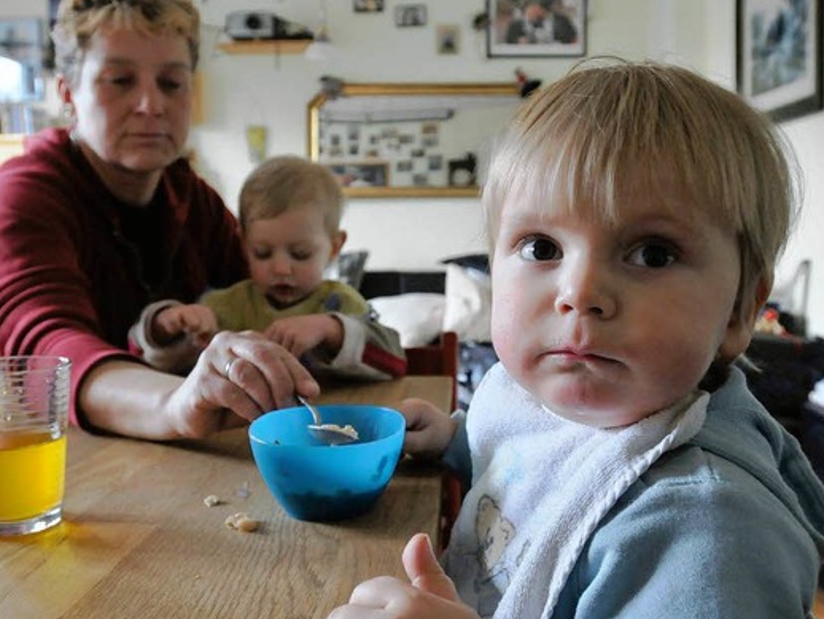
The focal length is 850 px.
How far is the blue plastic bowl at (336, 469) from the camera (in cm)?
74.7
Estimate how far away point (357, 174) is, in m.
5.250
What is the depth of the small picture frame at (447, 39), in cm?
520.7
